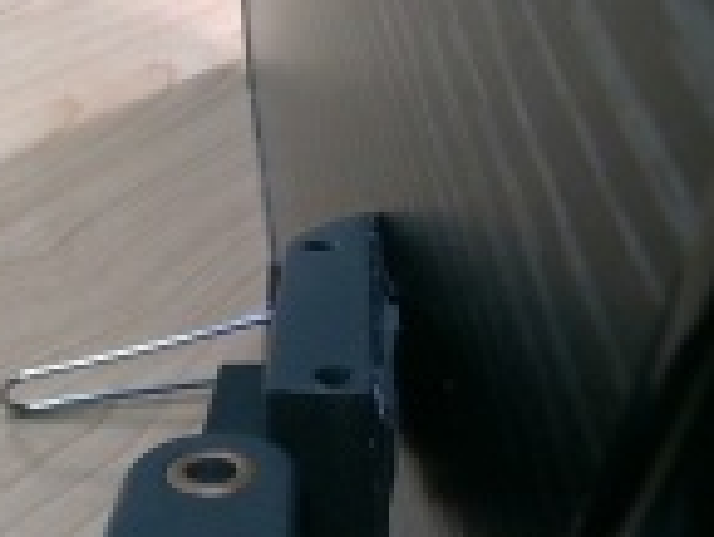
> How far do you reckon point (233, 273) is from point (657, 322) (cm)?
27
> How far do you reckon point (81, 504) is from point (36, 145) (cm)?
12
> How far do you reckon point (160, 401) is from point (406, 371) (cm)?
18
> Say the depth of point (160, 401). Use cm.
28
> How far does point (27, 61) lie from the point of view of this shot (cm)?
35
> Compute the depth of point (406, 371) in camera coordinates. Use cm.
11
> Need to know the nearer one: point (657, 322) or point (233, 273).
point (657, 322)
